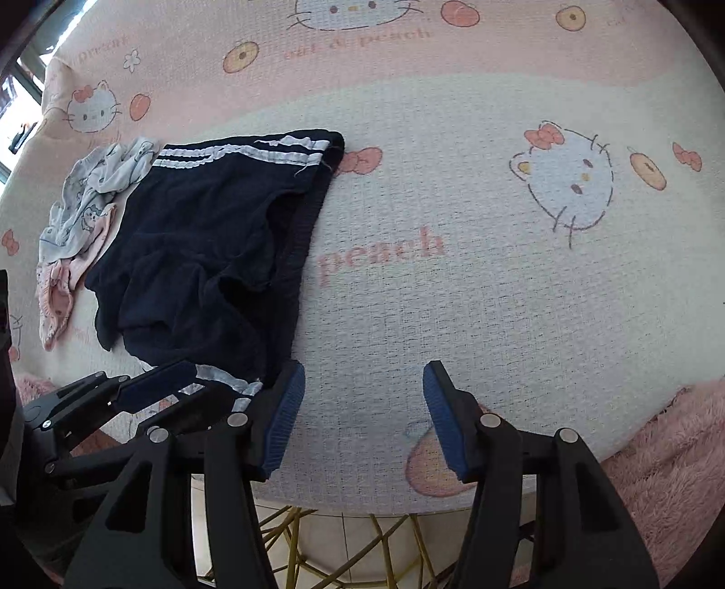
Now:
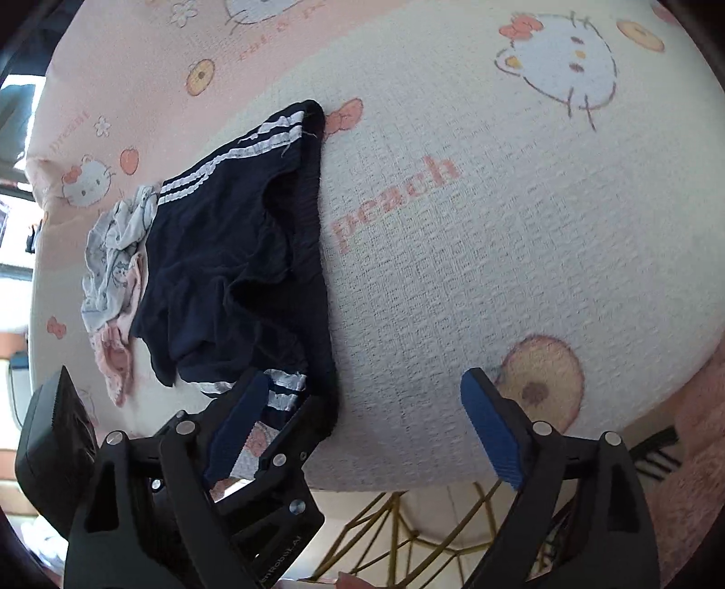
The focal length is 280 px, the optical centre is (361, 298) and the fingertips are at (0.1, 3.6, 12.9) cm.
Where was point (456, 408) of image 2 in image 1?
[389, 446]
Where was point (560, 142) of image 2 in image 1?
[538, 250]
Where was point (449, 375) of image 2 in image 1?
[389, 417]
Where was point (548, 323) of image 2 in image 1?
[482, 394]
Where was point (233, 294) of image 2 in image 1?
[220, 287]
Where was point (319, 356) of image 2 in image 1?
[278, 370]
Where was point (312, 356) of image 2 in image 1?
[273, 368]
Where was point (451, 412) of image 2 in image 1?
[383, 448]
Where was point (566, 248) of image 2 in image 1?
[514, 338]
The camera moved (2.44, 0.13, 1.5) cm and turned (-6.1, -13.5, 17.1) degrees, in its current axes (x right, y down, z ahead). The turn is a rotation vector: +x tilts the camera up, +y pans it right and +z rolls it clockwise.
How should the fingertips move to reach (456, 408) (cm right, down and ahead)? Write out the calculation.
In image 1: (389, 446)
Lens distortion: large, but it has little effect on this depth
With the camera's turn undone = (389, 446) rotated by (6.1, 13.5, -17.1) degrees = (495, 394)
Parallax in x = 495 - 456 = 39 px
Pixels from centre = 495 - 361 = 134 px
Depth = (focal length * move right - pixels from centre * move ahead) / parallax = (280 * 2.44 - 134 * 1.5) / 39 = (683.2 - 201) / 39 = 482.2 / 39 = 12.4 cm
Right of the camera: about 4.7 cm
Down from the camera: about 5.4 cm
Offset = (right, down, depth) - fingertips = (4.7, 5.4, 12.4) - (0.1, 3.6, 12.9) = (4.6, 1.8, -0.5) cm
Between the fingers? maybe
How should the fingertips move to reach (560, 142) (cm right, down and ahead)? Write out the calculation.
In image 1: (538, 250)
Lens distortion: too large to triangulate
Depth by eye: about 11.2 cm
Right of the camera: about 11.5 cm
Down from the camera: about -9.1 cm
Offset = (right, down, depth) - fingertips = (11.5, -9.1, 11.2) - (0.1, 3.6, 12.9) = (11.4, -12.7, -1.7) cm
Between the fingers? no
